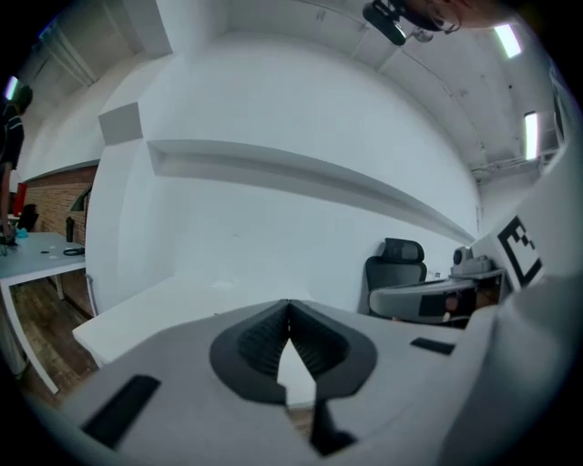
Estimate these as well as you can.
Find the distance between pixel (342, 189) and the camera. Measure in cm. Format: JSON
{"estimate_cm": 76.3}

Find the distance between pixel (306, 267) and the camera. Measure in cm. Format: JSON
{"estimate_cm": 73.0}

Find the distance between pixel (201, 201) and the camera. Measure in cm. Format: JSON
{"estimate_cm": 60.6}

